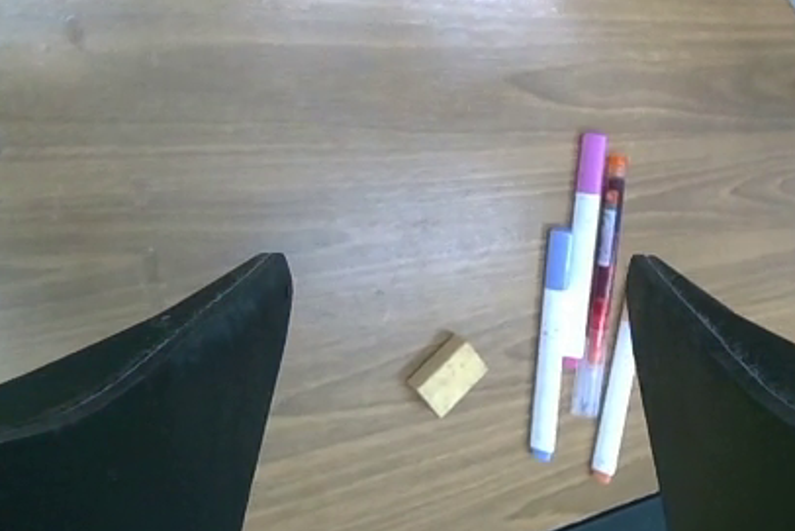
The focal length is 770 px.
remaining TCP advance to the pink cap @ (594, 144): 0.178 m
the marker @ (547, 394) sideways correction: 0.037 m right
sideways offset of the pink cap @ (594, 144) from fingertips: 0.060 m right
distance, fingertips to the tan eraser: 0.219 m
the marker @ (547, 394) ahead of fingertips along the approach axis: 0.085 m
